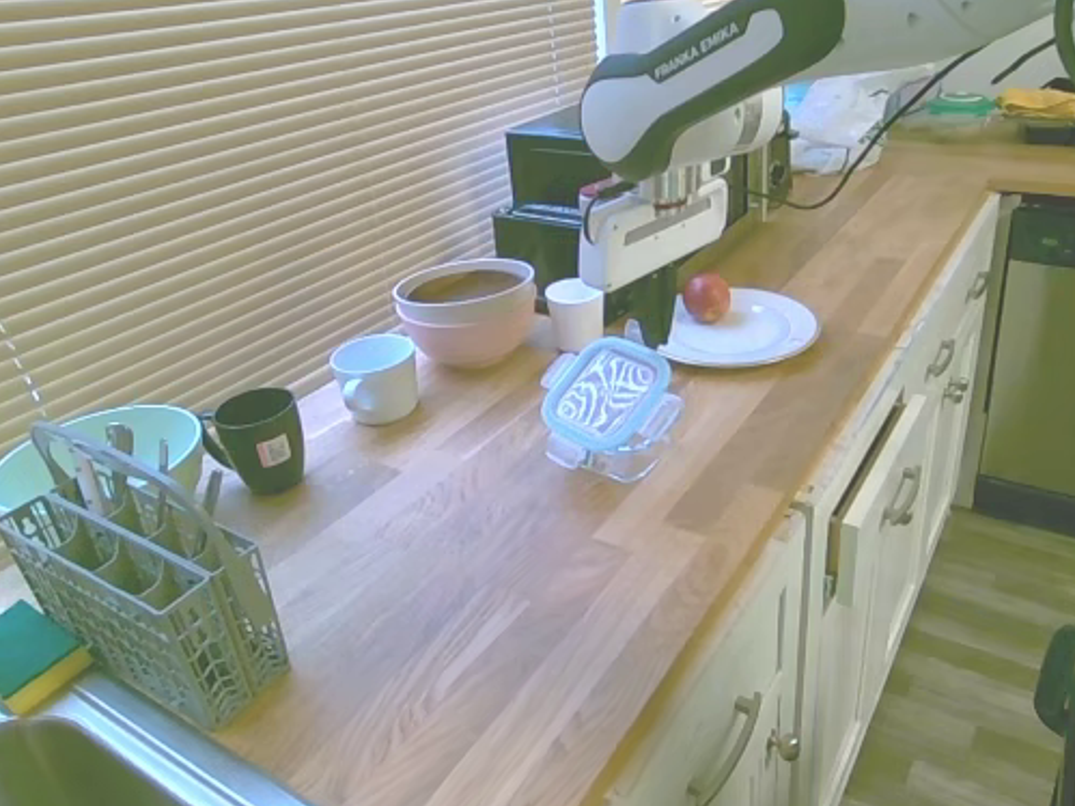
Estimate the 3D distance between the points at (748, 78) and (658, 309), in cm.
35.8
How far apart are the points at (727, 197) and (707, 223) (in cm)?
3.4
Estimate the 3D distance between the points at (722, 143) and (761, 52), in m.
0.147
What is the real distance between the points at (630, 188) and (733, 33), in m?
0.260
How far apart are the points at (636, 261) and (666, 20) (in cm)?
22.0
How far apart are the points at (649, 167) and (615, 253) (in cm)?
14.8
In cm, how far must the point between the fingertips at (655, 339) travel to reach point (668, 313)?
3.5
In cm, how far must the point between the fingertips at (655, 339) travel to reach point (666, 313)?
3.6
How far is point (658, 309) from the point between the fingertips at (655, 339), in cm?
4.7
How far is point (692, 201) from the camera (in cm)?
85.9
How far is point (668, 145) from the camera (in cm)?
64.3
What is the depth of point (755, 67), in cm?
55.2
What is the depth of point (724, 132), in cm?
68.3
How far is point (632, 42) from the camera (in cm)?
74.1
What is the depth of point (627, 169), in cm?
66.6
